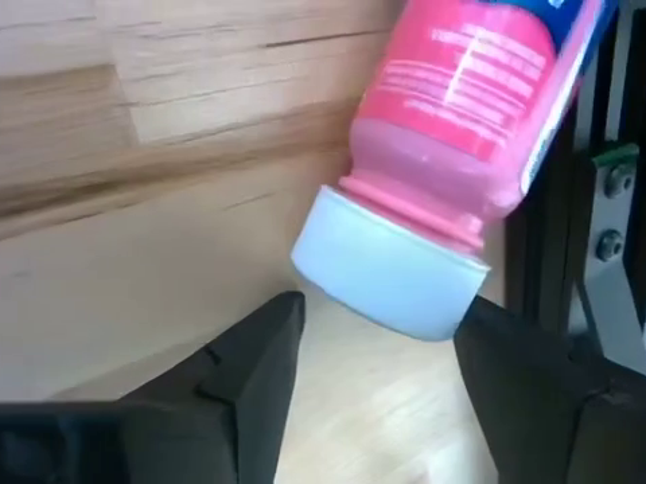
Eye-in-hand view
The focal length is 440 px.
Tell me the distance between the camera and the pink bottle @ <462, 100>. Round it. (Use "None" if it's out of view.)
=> 0.07 metres.
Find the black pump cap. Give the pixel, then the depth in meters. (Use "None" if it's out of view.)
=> None
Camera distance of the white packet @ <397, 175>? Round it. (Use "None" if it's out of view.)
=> None
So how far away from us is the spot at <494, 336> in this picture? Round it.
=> 0.08 metres.
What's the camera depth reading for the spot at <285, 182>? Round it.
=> 0.10 metres.
